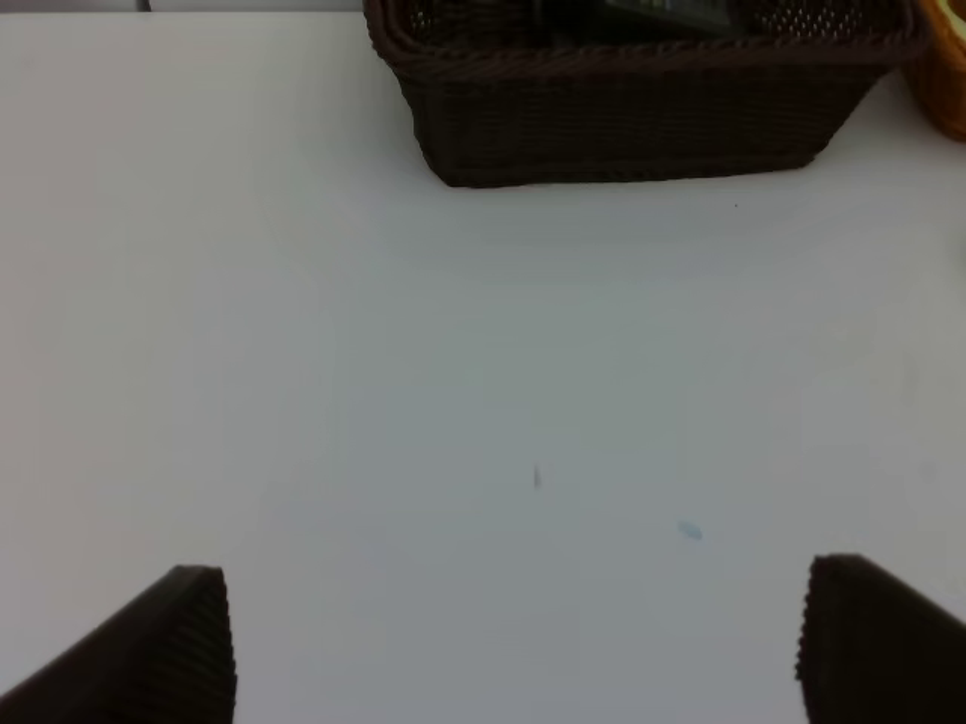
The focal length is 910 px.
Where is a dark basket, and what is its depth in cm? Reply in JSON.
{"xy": [634, 107], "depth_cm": 49.1}
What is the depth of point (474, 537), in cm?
40.8
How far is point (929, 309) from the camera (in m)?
0.50
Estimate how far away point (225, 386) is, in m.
0.45
